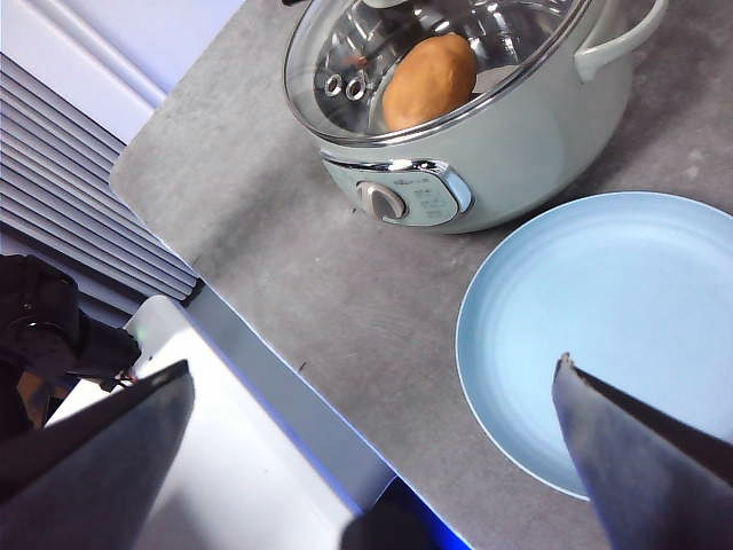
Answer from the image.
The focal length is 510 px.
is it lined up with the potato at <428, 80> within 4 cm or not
No.

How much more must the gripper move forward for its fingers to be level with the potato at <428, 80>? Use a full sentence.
The approach depth from the fingertips to the potato at <428, 80> is about 29.4 cm.

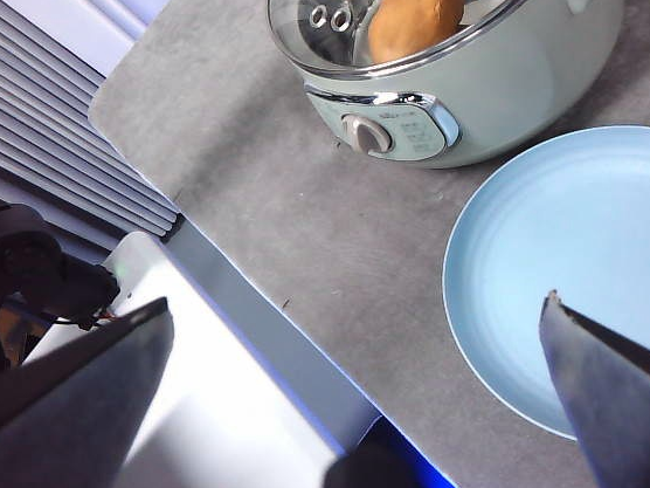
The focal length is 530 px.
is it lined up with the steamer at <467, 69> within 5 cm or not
No.

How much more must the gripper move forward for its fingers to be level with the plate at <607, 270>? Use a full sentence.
The approach depth from the fingertips to the plate at <607, 270> is about 18.4 cm.

